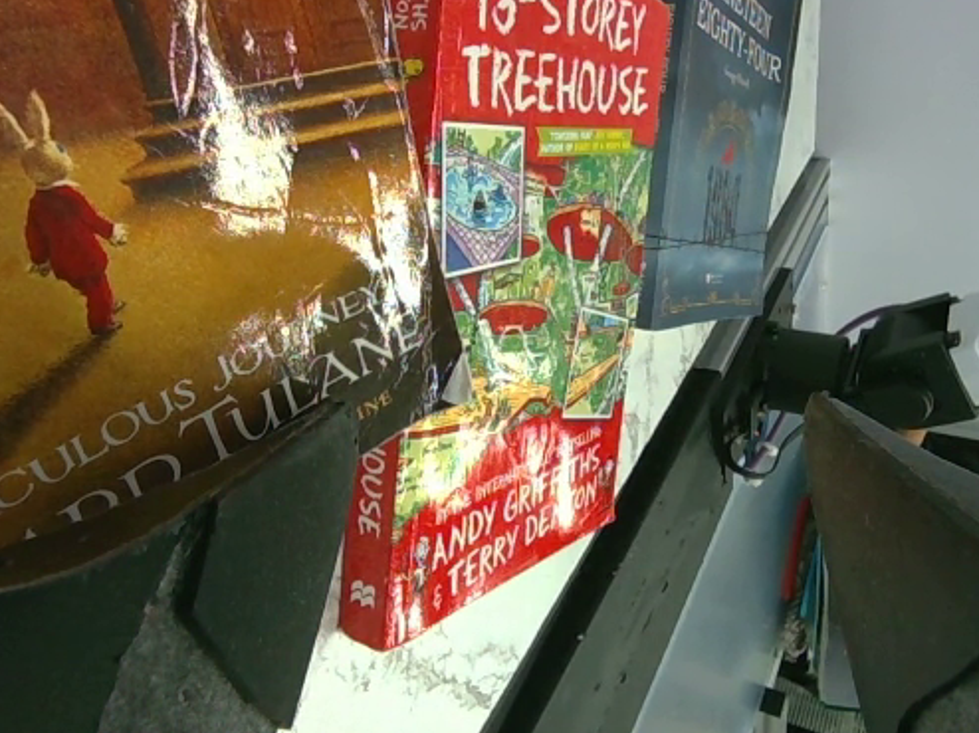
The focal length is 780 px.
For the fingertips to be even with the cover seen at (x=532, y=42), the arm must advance 11.5 centimetres.
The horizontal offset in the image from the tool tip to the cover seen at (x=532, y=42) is 1.3 centimetres left.
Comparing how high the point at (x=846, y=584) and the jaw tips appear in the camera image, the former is lower.
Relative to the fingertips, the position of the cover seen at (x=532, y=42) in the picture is higher.
